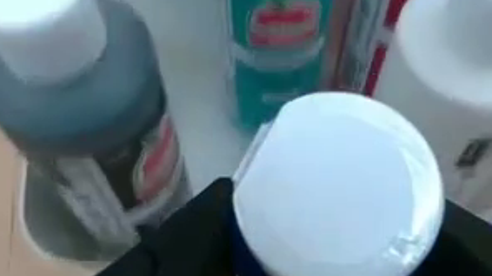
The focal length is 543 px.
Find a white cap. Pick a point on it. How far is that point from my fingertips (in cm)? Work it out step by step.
Where the fingertips would meet: at (319, 201), depth ≈ 10.9 cm
White cap: at (336, 209), depth ≈ 6.8 cm
Ahead = object depth - fingertip depth = 6.8 - 10.9 = -4.1 cm
Right of the fingertips ≈ -0.2 cm
Down from the fingertips ≈ -0.6 cm
Distance = √(ahead² + right² + down²) = √((-4.1)² + (-0.2)² + (-0.6)²) = 4.1 cm
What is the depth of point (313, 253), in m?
0.067
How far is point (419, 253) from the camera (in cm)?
7.1
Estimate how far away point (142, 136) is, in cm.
15.7
